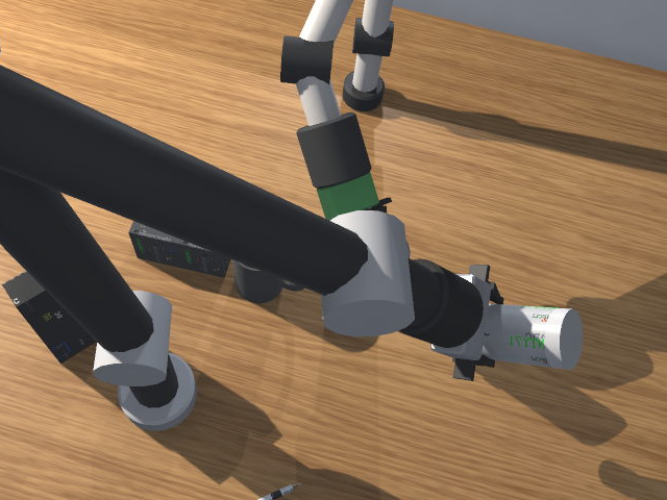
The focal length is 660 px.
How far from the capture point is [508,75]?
118.1 centimetres

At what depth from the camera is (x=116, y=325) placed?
0.592m

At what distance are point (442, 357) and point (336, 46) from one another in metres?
0.598

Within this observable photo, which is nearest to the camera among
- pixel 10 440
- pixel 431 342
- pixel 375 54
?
pixel 431 342

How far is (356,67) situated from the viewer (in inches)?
41.52

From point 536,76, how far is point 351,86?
347 mm

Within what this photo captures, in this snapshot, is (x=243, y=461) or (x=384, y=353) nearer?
(x=243, y=461)

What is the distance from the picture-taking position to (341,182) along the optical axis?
0.762 meters

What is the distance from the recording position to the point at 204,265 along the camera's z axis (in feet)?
2.996

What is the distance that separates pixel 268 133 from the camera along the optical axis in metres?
1.071

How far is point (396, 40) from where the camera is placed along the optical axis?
120.2 centimetres

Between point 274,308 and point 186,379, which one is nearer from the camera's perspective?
point 186,379

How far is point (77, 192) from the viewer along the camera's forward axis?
394 millimetres

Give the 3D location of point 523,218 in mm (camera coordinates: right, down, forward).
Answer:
(294, -49, 1032)

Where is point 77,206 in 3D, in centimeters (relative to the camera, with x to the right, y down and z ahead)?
(-37.9, -6.4, 97.3)

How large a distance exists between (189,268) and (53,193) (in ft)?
1.581

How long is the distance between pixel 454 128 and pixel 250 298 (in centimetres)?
46.1
